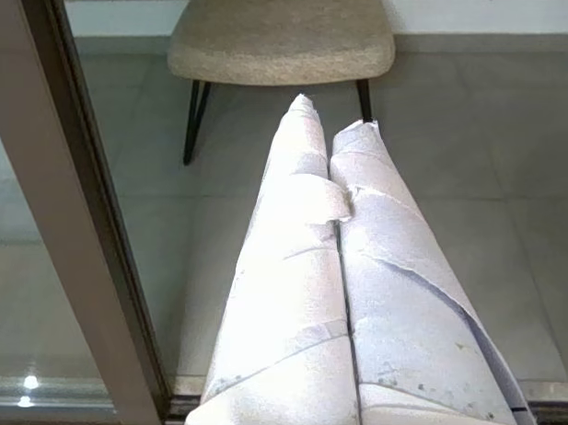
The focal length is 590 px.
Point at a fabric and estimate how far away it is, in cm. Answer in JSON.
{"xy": [296, 32], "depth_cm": 168.4}
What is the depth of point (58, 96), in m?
0.679
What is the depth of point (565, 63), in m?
2.169
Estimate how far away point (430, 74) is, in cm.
215.8
